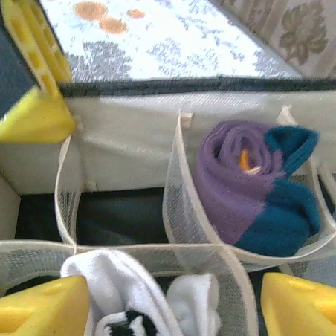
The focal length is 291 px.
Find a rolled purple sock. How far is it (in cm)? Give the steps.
Position in the image: (237, 178)
Edges: (196, 189), (308, 189)
Size in the image = 308 - 196 = 112 px
Physical size: about 5.2 cm
Distance from the camera = focal length * physical size / size in the image = 291 * 5.2 / 112 = 13.5 cm
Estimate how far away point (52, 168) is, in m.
0.191
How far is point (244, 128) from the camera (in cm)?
16.3
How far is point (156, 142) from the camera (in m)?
0.184
